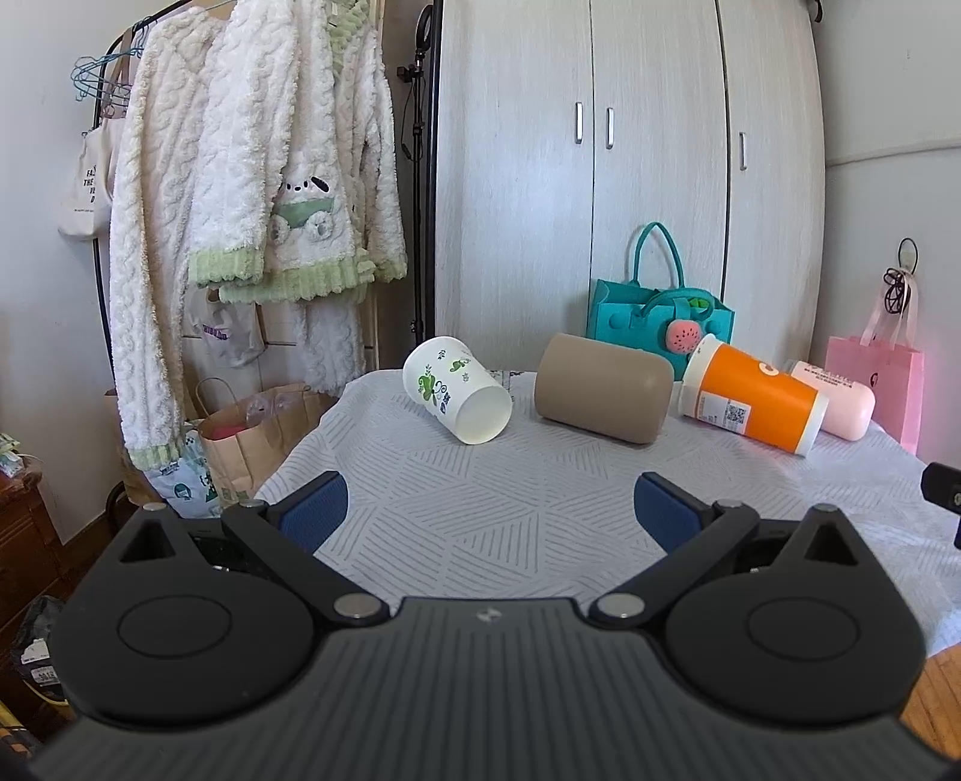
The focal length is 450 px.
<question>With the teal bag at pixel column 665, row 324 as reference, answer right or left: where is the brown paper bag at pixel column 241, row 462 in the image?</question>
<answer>left</answer>
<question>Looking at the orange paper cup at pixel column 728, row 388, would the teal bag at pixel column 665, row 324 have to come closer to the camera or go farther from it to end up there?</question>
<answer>closer</answer>
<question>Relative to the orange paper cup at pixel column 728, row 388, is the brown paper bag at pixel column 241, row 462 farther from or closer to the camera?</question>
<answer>farther</answer>
